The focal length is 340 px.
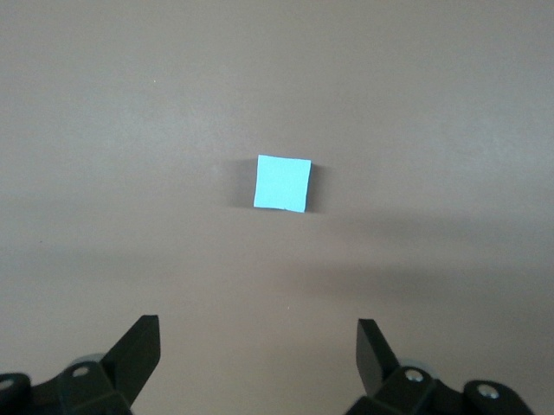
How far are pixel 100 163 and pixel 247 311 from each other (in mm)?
279

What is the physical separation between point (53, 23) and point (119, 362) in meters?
0.49

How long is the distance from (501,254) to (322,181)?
255 mm

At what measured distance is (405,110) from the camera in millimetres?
423

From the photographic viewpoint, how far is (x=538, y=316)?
44.4 centimetres

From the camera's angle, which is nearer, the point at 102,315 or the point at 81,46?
the point at 81,46

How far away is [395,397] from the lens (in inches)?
3.65

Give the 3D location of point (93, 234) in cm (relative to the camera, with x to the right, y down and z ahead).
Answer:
(-25.4, 3.2, 45.5)

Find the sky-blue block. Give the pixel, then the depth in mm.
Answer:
(283, 184), 380 mm

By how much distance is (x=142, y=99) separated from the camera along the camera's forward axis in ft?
1.42

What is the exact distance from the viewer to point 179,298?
18.09 inches

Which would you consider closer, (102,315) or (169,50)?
(169,50)

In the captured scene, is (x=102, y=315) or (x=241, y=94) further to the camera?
(x=102, y=315)

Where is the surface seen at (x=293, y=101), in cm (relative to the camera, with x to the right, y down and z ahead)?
(1.7, -14.0, 42.7)

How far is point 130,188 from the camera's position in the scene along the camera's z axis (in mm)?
447

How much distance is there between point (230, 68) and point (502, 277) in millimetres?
448

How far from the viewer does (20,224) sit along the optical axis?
45.8 centimetres

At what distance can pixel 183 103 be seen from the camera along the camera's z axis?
1.419 feet
